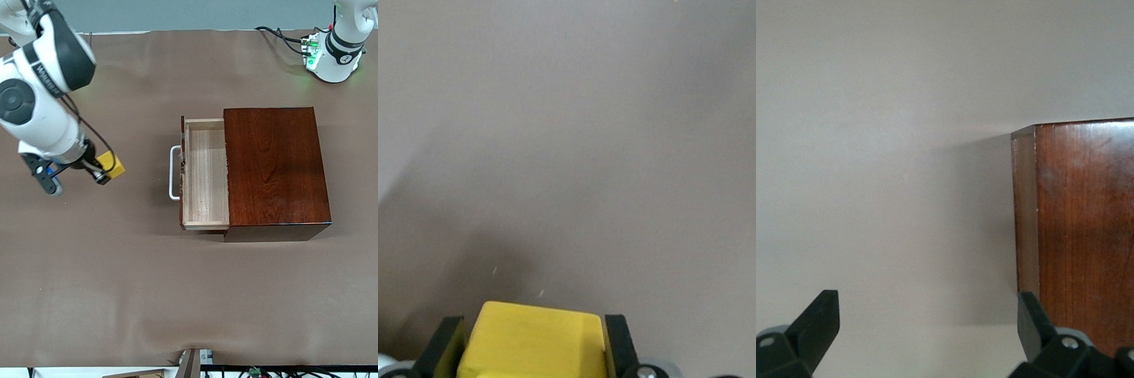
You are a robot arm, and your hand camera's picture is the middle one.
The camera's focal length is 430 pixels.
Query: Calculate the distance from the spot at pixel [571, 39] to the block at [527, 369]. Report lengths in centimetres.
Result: about 30.9 centimetres
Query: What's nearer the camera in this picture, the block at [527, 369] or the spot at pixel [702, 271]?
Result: the block at [527, 369]
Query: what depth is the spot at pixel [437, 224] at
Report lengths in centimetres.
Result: about 42.3 centimetres
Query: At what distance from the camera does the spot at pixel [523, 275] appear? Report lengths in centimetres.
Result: about 44.2 centimetres
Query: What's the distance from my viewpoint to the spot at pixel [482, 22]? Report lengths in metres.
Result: about 0.373 metres
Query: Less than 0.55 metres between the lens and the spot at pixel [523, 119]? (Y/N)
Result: Y
